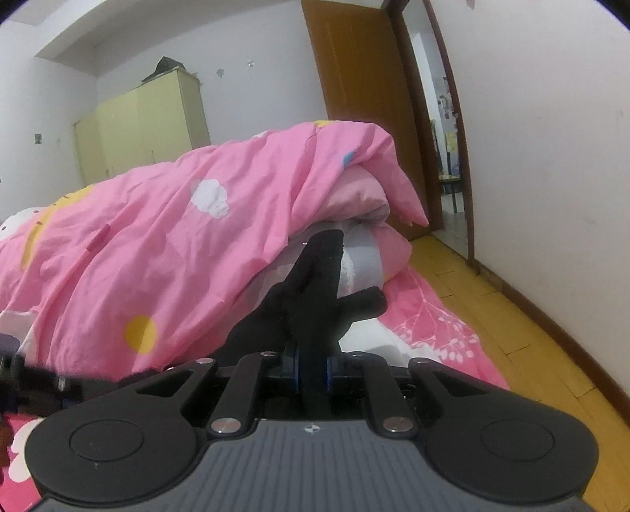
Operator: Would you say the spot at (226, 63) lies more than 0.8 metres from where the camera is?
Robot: Yes
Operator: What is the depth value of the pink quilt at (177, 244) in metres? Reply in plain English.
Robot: 0.331 metres.
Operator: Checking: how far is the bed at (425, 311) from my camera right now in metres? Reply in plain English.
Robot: Approximately 0.428 metres.
